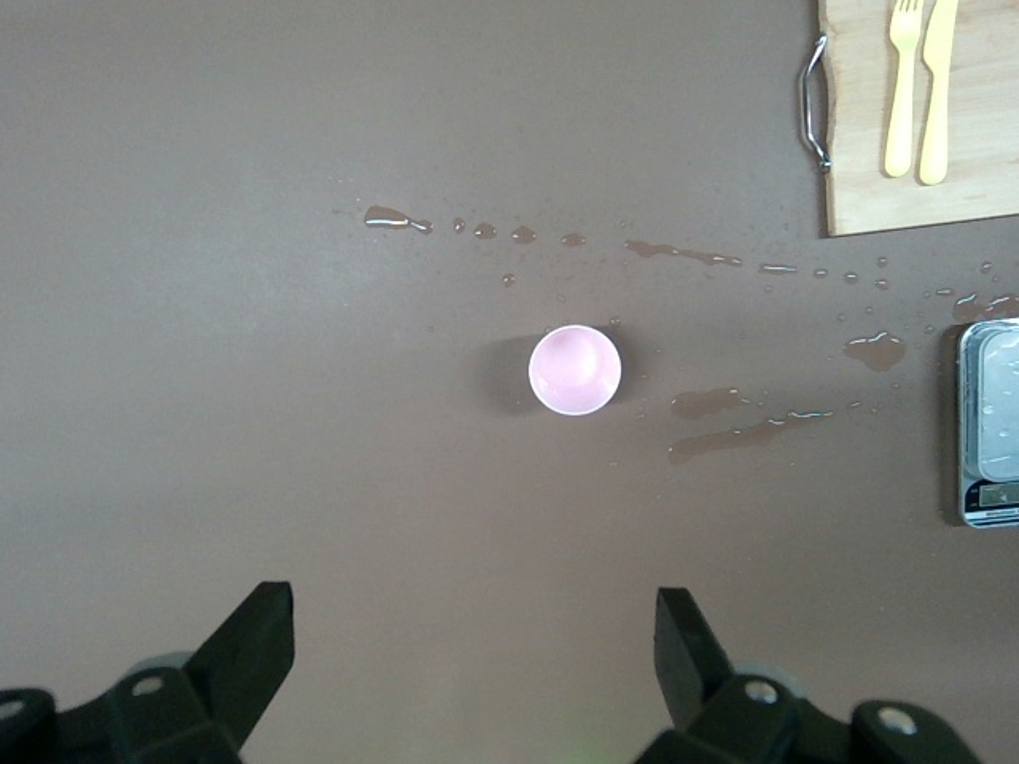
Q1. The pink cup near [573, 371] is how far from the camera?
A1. Looks like 58.9cm.

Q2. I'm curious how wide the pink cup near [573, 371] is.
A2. Somewhere near 8.5cm.

